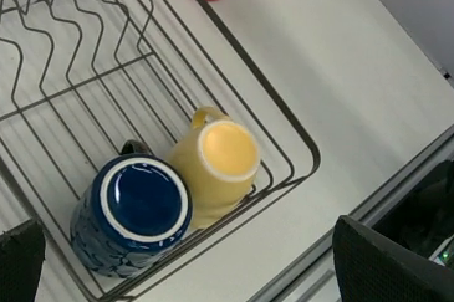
With y pointing up, when moving the mouse from the blue mug at (x=131, y=215) to the yellow mug at (x=217, y=158), is the vertical offset positive or negative? Positive.
From which side should air be blown at the blue mug at (x=131, y=215) to move it toward the photo's middle, right or left? Left.
If this photo were flipped left-to-right, would the blue mug at (x=131, y=215) be to the left or right of the yellow mug at (x=217, y=158)? Right.
If the picture were flipped upside down, would the blue mug at (x=131, y=215) be below the yellow mug at (x=217, y=158)? No.
